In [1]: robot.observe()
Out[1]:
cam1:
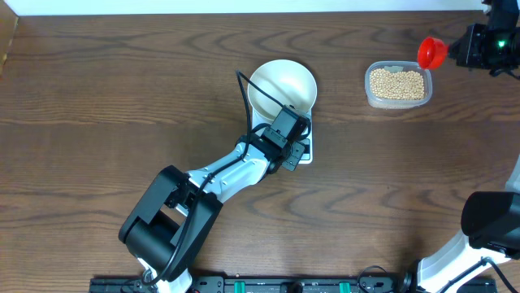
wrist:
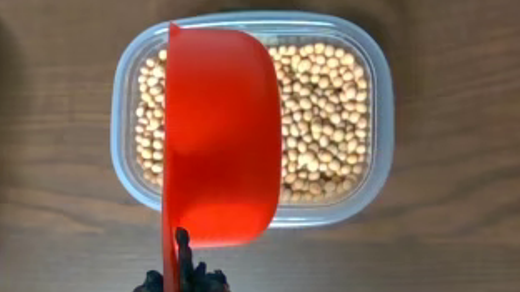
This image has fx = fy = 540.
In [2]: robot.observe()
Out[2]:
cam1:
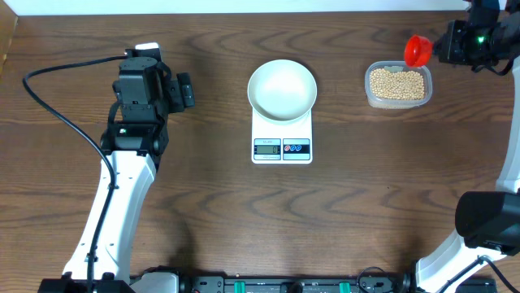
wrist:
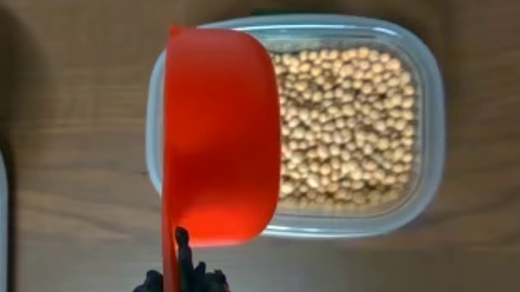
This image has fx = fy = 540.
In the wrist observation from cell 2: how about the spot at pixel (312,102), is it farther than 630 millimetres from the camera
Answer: No.
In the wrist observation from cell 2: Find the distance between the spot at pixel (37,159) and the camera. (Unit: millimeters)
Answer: 399
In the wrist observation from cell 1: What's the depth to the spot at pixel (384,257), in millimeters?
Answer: 371
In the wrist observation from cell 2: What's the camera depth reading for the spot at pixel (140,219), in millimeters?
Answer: 388
